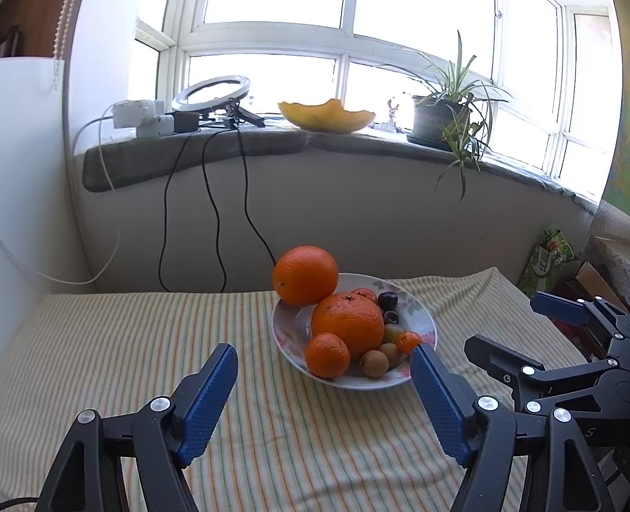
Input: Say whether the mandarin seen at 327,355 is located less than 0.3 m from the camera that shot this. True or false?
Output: true
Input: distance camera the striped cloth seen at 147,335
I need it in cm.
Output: 27.3 cm
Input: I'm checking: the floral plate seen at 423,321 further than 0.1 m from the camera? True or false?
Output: true
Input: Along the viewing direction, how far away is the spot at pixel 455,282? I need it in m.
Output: 0.417 m
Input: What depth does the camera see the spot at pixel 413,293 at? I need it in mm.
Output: 385 mm
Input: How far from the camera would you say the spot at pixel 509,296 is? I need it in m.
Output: 0.380 m
